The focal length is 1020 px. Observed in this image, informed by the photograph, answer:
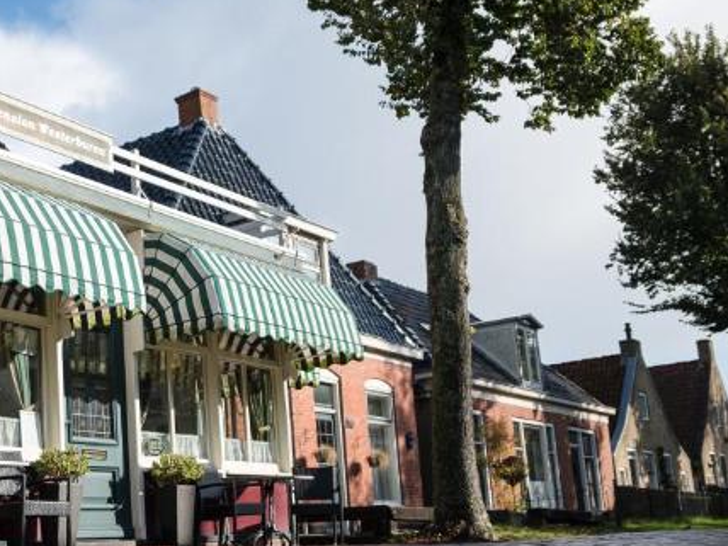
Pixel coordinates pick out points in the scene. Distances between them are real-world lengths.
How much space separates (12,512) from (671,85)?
2440cm

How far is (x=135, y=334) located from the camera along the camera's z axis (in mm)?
13057

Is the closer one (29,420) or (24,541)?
(24,541)

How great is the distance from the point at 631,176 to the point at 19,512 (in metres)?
23.4

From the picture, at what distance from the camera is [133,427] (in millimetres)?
12587

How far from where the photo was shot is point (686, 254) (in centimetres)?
2870

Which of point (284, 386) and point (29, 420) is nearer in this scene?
point (29, 420)

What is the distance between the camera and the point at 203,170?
1861cm

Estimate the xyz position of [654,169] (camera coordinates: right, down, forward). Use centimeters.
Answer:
(765, -276, 2951)

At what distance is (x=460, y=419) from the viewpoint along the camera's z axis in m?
13.4

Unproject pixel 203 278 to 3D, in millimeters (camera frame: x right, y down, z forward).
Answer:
(-2013, 65, 12631)

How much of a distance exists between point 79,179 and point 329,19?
16.3 feet

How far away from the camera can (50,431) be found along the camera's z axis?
1145 cm

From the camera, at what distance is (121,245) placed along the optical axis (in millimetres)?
11739

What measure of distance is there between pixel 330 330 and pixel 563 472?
15.4m

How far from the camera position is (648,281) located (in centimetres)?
2938

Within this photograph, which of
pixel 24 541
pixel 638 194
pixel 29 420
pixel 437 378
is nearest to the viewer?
pixel 24 541

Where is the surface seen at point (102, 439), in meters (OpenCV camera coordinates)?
(-3.22, 2.07, 12.26)

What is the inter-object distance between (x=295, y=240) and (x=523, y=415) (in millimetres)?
12356

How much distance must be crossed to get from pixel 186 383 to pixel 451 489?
152 inches

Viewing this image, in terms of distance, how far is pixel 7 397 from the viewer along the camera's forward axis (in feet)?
36.9

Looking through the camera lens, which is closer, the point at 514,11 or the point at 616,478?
the point at 514,11

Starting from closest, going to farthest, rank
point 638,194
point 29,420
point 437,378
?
point 29,420
point 437,378
point 638,194
